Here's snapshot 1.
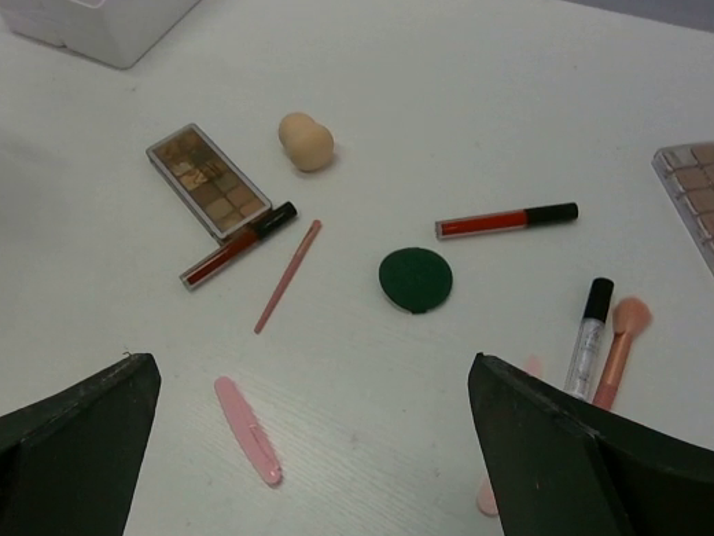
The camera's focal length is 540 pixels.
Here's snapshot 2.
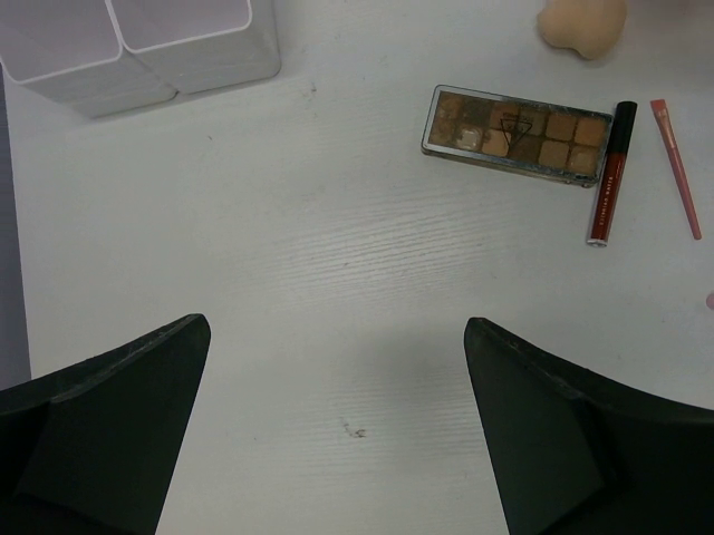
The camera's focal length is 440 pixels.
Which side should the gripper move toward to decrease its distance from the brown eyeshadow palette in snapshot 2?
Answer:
Right.
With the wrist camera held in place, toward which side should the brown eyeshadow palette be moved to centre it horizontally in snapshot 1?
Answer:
Right.
